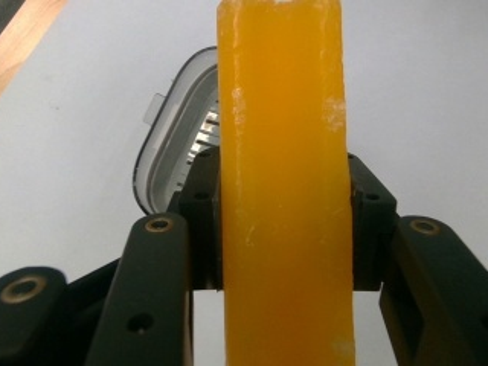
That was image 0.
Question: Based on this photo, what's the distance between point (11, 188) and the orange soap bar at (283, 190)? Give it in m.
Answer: 0.274 m.

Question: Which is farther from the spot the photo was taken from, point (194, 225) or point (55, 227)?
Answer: Point (55, 227).

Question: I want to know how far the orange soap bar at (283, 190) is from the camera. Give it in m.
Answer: 0.082 m.

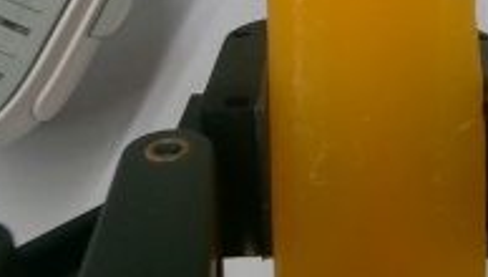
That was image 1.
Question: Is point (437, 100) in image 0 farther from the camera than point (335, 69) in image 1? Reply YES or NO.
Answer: YES.

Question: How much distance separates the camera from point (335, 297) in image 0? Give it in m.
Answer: 0.080 m.

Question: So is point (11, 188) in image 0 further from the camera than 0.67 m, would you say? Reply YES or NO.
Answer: NO.

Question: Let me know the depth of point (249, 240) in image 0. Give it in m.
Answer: 0.081 m.

